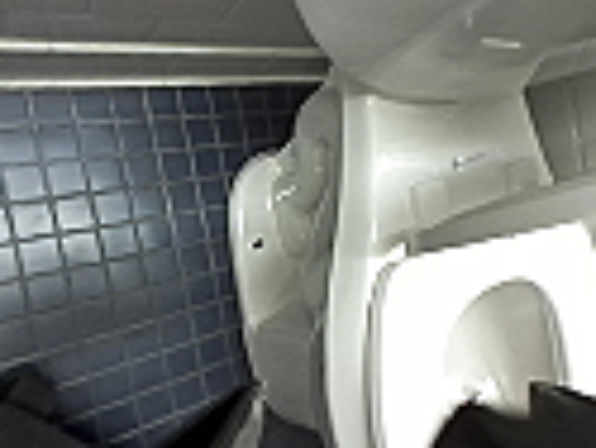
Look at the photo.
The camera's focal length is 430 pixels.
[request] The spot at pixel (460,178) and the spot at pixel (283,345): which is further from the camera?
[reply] the spot at pixel (283,345)
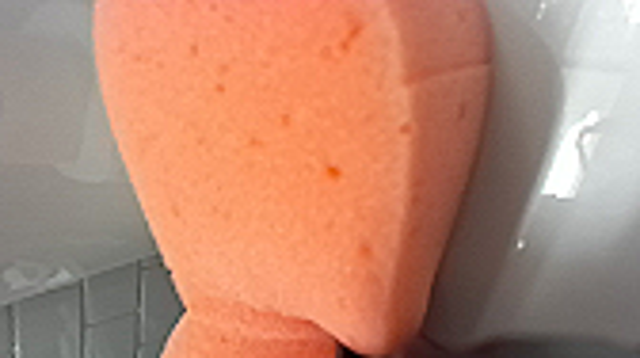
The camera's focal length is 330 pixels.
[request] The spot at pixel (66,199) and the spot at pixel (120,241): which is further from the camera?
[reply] the spot at pixel (120,241)
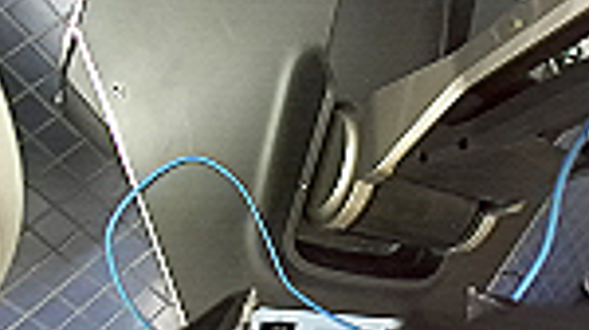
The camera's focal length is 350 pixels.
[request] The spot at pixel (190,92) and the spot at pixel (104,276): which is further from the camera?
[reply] the spot at pixel (104,276)
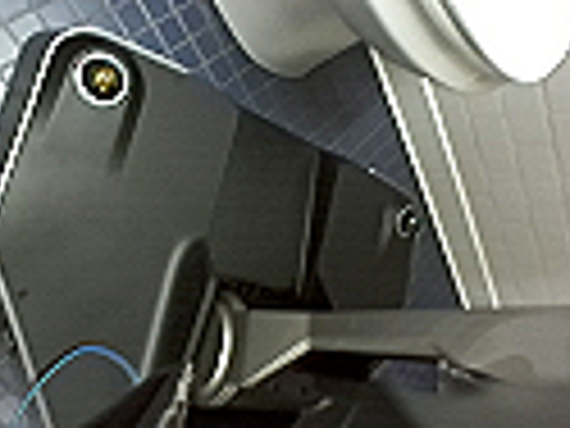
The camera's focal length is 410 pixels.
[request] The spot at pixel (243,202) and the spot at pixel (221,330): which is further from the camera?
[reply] the spot at pixel (243,202)
